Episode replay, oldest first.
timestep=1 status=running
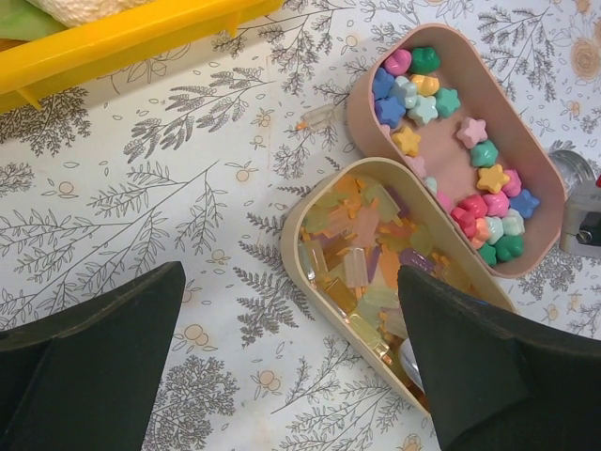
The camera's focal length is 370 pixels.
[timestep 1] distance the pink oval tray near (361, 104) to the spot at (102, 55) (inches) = 6.0
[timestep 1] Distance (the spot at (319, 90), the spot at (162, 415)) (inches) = 9.7
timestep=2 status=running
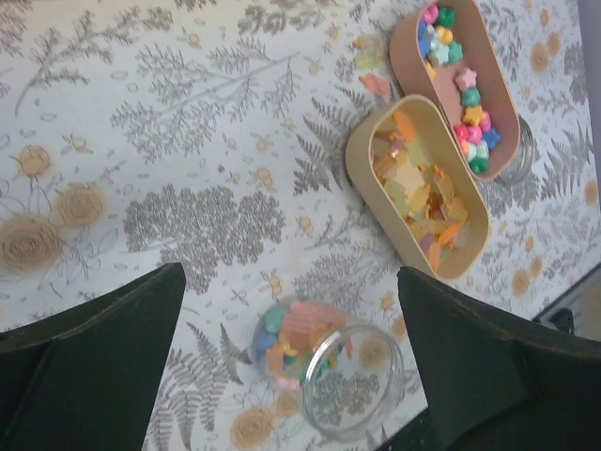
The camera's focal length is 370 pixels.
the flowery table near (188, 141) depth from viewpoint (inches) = 11.3
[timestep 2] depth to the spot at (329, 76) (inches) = 13.5
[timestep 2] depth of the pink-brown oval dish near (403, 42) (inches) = 13.4
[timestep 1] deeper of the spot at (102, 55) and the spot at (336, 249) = spot at (336, 249)
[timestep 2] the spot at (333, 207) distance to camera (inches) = 13.9
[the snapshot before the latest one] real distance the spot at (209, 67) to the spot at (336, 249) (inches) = 5.9
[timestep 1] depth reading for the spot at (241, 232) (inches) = 9.8
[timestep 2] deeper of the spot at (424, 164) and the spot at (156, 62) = spot at (424, 164)
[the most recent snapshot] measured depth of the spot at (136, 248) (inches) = 10.9
